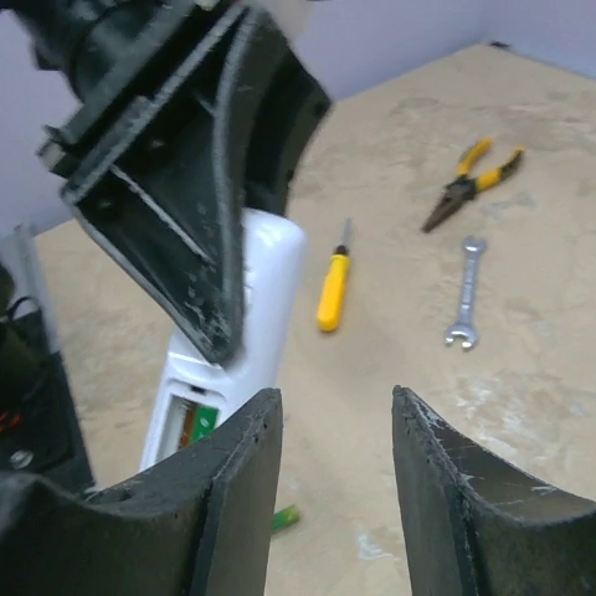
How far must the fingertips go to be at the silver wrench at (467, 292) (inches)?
About 13.0 in from the silver wrench at (467, 292).
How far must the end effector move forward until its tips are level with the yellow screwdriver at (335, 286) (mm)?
Still 255 mm.
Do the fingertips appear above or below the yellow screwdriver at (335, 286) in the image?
In the image, the fingertips are below the yellow screwdriver at (335, 286).
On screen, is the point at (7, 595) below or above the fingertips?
The point at (7, 595) appears below the fingertips in the picture.
